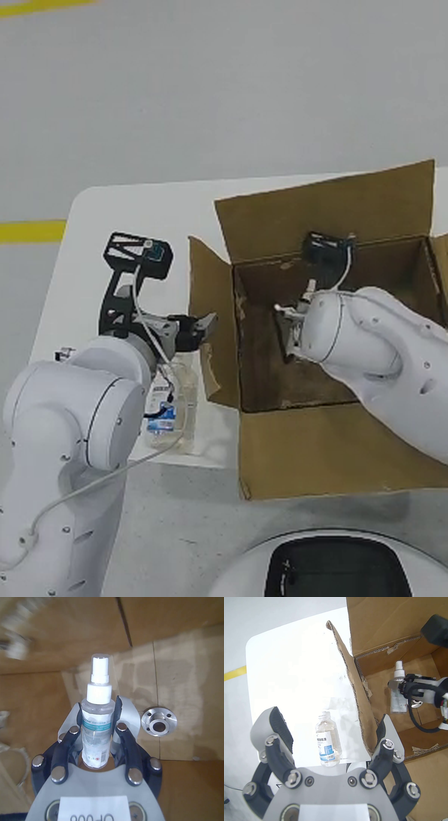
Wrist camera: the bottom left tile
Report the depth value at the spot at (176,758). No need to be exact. It's 209 mm away.
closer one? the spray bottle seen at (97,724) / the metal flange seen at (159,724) It looks like the spray bottle is nearer.
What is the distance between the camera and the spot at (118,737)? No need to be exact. 85 mm, roughly.
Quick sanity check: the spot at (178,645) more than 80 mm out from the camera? Yep
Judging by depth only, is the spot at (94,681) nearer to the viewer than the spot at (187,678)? Yep
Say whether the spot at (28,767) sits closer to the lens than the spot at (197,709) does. Yep
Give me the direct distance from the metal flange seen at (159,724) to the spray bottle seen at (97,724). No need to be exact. 118 mm or so.
